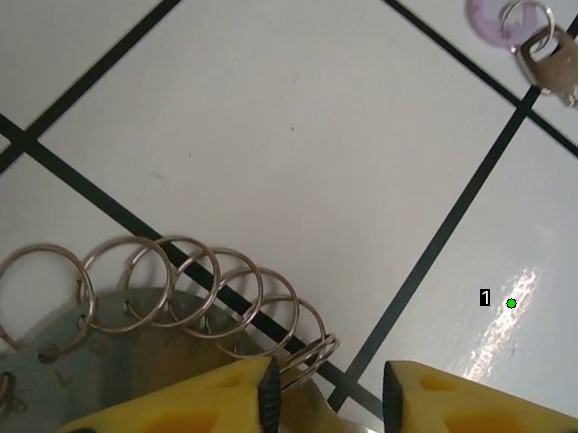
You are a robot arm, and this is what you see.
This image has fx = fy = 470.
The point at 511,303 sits 6.5 cm from the gripper's fingertips.
